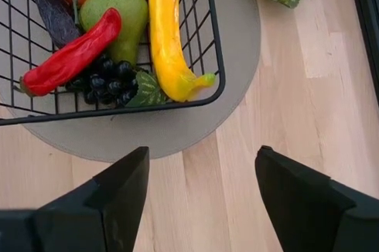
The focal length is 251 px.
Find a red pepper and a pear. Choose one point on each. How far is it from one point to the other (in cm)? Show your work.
Red pepper: pixel (70, 51), depth ≈ 25.8 cm
Pear: pixel (119, 11), depth ≈ 27.6 cm
Difference in the image plane ≈ 6.8 cm
Depth difference = 27.6 - 25.8 = 1.8 cm
Total distance = sqrt(difference in the image plane^2 + depth difference^2) = sqrt(6.8^2 + 1.8^2) = 7.0 cm
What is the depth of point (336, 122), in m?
0.361
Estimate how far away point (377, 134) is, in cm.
36.2
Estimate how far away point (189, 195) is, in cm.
32.0
